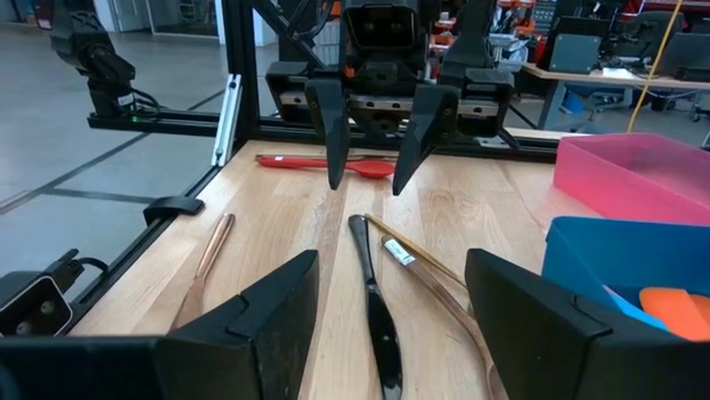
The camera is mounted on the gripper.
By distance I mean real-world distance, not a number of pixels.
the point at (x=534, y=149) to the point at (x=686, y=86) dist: 77.2 in
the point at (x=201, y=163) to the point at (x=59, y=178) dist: 31.6 in
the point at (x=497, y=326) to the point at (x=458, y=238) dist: 12.6 in
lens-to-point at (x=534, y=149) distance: 23.6 in
